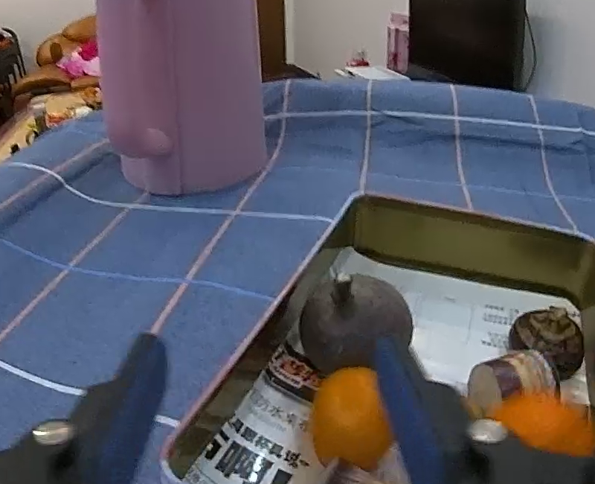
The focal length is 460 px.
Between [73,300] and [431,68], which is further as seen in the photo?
[431,68]

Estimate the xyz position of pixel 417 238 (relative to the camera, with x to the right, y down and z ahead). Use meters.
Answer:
(0.072, -0.002, 0.266)

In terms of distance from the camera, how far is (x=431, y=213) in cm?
25.3

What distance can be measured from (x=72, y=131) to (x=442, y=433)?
0.47m

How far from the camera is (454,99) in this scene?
43.0 centimetres

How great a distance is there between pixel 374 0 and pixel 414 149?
8.564 ft

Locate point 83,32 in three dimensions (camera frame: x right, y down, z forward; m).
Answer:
(-1.721, -1.701, 3.116)

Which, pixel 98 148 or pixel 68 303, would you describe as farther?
pixel 98 148

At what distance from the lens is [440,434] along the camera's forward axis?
0.08 metres

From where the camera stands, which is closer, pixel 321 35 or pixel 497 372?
pixel 497 372

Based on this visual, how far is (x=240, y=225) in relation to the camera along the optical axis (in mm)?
317

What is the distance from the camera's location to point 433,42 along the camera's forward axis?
1.85 meters

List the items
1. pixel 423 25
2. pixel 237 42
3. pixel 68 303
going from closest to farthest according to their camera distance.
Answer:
pixel 68 303 → pixel 237 42 → pixel 423 25

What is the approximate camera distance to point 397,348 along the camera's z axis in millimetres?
109

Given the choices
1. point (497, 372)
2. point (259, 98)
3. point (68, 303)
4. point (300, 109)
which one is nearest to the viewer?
point (497, 372)

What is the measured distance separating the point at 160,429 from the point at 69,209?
0.742ft

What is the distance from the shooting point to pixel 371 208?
267 millimetres

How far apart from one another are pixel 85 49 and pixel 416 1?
2.42 m

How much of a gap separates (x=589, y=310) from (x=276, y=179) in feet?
0.89

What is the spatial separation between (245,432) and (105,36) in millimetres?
245

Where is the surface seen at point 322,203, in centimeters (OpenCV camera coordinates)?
(1.9, -2.9, 34.7)

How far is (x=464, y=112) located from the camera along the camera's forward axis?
16.63 inches

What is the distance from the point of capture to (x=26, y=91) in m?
2.72
